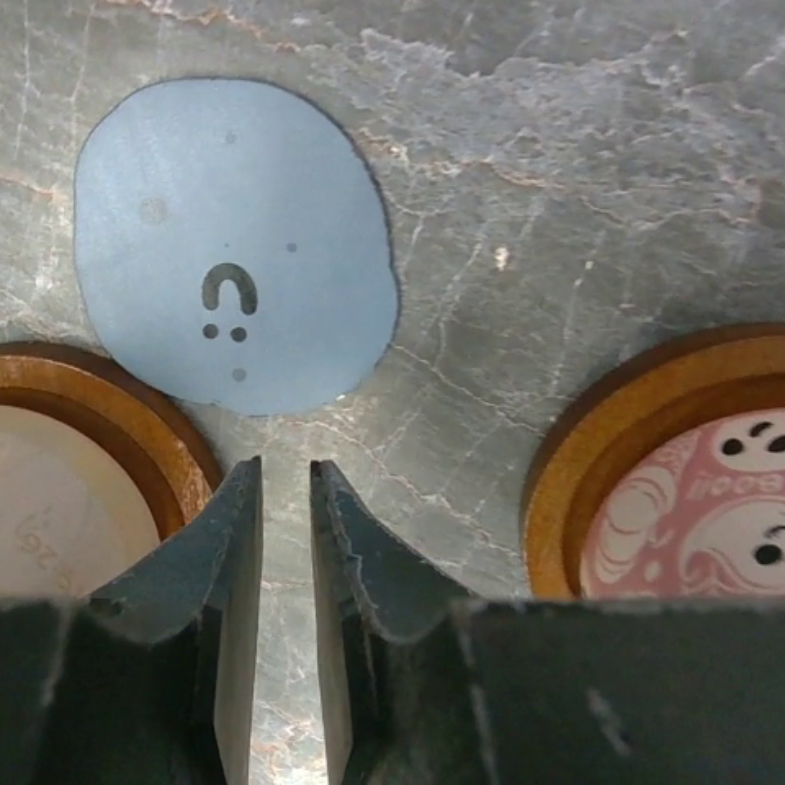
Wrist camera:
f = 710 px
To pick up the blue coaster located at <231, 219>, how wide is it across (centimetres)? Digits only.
8.1
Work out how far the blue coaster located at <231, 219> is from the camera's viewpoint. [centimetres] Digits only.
17.6
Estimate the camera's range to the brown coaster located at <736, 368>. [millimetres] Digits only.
161
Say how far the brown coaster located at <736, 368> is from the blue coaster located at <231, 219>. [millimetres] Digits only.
124
